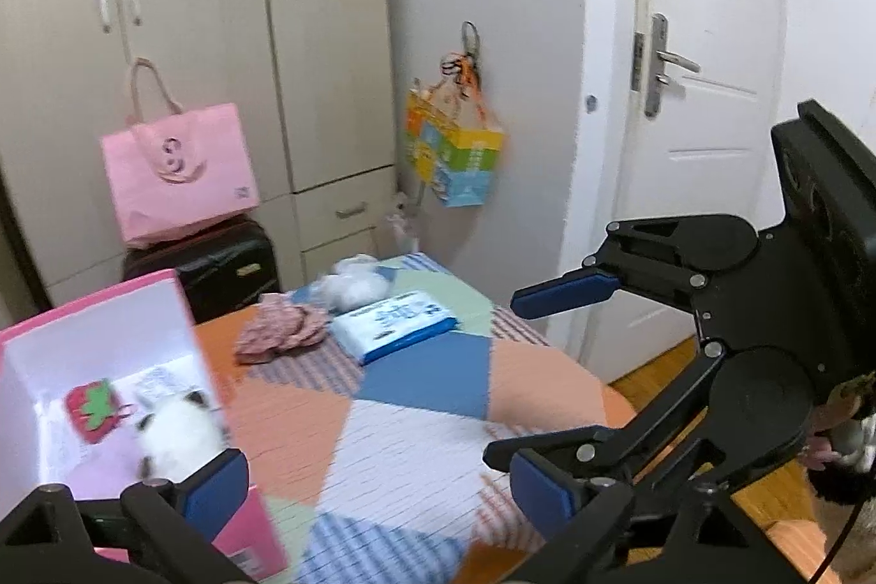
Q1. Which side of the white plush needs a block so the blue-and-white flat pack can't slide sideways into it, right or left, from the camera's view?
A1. right

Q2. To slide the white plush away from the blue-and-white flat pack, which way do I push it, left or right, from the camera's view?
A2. left

